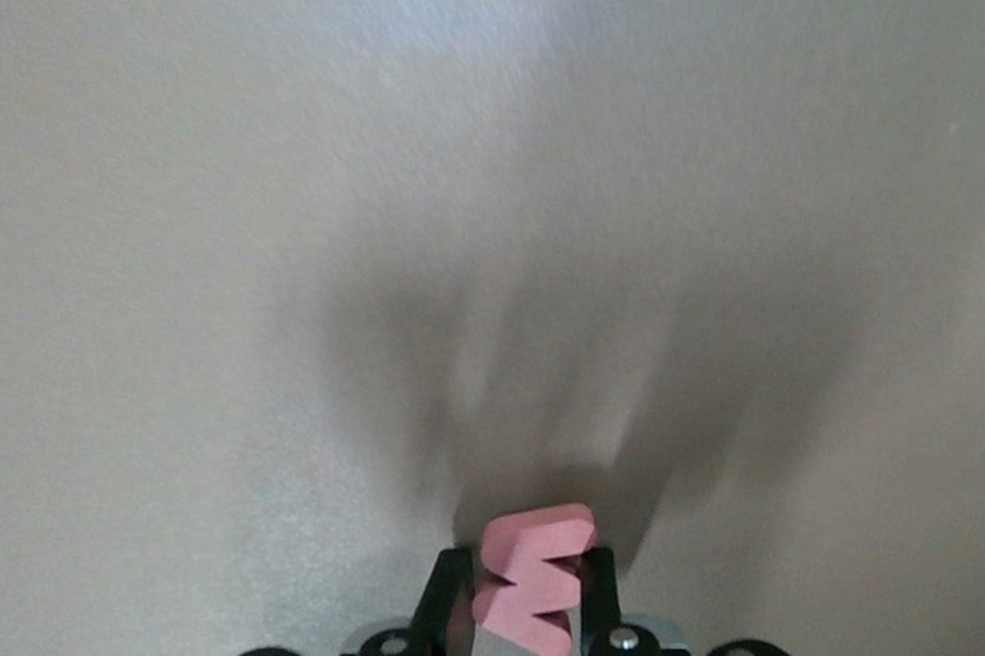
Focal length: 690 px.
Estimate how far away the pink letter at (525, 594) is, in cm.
15.6
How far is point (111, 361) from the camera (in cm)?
14.6
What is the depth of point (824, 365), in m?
0.16
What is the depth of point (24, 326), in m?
0.14
